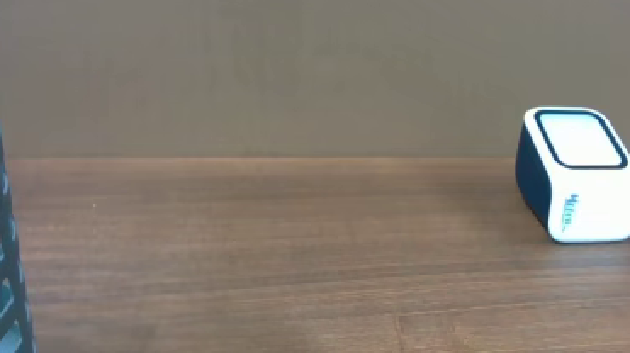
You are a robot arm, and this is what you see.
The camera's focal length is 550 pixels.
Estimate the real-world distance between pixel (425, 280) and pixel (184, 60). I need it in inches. Approximately 13.2 inches.
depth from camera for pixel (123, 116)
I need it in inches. It's roughly 24.1 inches from the lens.
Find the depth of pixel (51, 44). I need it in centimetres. Roughly 57.9 centimetres.
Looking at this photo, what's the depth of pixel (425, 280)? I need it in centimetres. 41.6 centimetres from the camera.
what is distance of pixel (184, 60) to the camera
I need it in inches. Estimated at 23.0 inches.
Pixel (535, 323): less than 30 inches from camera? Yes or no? Yes.
